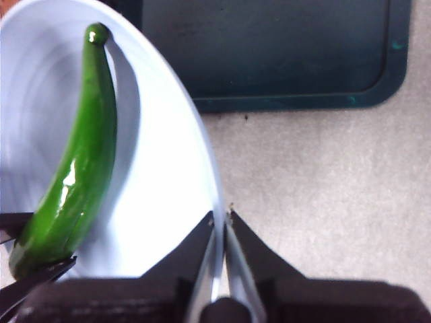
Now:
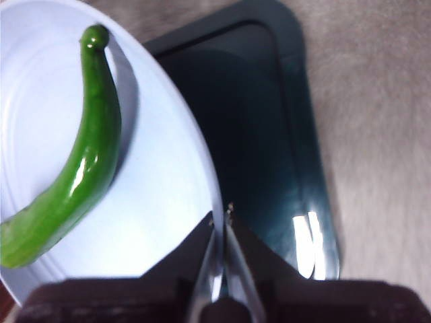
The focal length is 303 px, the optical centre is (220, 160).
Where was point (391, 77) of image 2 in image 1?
out of view
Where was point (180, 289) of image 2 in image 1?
on the gripper
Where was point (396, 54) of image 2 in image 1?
out of view
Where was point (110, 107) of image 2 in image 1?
moved
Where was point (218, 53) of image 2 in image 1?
out of view
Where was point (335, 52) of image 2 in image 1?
out of view
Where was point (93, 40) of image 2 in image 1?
moved
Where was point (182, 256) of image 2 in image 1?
on the gripper
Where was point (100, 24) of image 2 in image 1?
moved
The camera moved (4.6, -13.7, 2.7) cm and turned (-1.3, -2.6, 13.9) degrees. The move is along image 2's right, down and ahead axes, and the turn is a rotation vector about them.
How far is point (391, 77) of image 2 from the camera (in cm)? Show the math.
Match in image 1: out of view, so can't triangulate
Estimated depth ~ 14.1 cm
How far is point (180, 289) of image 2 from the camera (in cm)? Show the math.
Match in image 1: it moves with the camera, so can't triangulate
Estimated depth ~ 6.3 cm
